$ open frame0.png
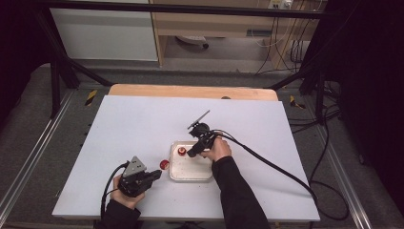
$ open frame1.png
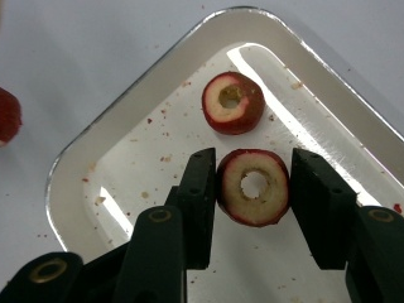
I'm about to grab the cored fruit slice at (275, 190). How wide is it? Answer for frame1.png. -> Roughly 21mm.
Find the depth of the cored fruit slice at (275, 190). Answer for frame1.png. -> Roughly 83mm.
